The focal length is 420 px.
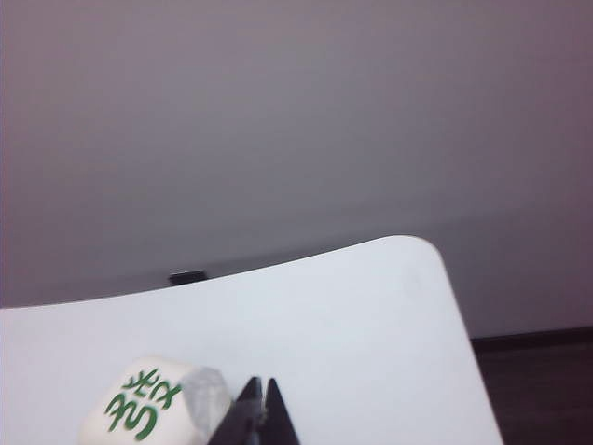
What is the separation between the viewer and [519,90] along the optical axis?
0.67m

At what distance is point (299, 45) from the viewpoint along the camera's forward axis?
0.66 m

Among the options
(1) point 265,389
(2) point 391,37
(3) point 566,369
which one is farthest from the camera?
(3) point 566,369

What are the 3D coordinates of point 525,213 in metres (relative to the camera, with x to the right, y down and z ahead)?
(0.441, -0.018, 0.815)

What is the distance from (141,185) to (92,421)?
1.931 ft

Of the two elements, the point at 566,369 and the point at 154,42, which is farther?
the point at 566,369

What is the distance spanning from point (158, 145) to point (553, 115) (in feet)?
2.24

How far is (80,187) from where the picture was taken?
2.848 ft

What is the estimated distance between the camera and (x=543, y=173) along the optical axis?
0.76 m

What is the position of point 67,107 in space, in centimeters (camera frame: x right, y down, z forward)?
(-40.6, -20.3, 76.0)

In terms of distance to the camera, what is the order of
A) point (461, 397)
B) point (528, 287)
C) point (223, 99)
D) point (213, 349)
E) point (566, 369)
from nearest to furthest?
point (461, 397) → point (213, 349) → point (223, 99) → point (528, 287) → point (566, 369)

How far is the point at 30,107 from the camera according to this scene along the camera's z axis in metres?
0.77

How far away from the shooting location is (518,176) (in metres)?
0.77

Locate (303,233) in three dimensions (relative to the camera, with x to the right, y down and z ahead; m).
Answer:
(0.015, 0.024, 0.889)

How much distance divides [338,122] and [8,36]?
55.6cm

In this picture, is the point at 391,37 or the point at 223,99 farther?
the point at 223,99

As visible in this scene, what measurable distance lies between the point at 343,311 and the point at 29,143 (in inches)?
28.08

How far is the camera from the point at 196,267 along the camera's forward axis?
0.98 meters

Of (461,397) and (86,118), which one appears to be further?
(86,118)

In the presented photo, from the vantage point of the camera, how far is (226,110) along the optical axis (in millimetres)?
735

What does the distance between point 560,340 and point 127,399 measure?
4.069 feet

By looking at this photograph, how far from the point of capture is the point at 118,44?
68.3 centimetres

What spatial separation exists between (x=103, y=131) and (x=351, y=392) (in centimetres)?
65.8
